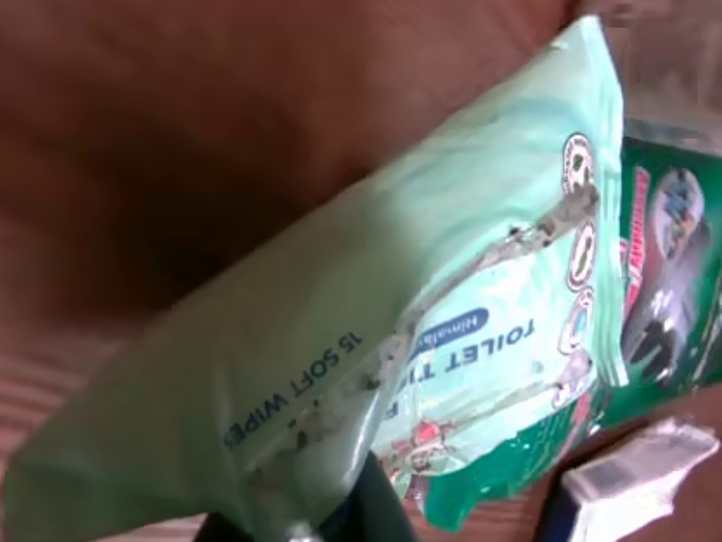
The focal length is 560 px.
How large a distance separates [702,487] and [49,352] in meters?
0.565

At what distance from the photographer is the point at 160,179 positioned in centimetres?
11.0

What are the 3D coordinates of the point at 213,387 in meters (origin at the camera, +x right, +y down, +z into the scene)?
(-0.020, 0.016, 0.074)

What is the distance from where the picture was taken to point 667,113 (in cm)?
14.6

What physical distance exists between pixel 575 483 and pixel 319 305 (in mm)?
255

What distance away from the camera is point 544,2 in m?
0.161

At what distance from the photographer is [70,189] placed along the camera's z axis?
0.328ft

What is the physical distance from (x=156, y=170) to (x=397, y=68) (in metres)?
0.064

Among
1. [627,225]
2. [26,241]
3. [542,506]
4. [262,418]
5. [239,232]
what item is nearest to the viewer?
[262,418]

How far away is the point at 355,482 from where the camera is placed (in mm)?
80

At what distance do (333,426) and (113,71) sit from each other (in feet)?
0.241

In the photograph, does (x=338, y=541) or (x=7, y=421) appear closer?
(x=338, y=541)

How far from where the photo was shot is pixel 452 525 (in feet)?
0.672

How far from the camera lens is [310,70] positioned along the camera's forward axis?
0.403 ft

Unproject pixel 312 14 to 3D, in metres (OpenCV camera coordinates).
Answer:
(-0.010, -0.054, 0.119)

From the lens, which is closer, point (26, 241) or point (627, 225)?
point (26, 241)

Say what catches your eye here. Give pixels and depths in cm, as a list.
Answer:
- wipes packet (361, 335): 7.7 cm

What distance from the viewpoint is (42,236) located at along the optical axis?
3.92 inches
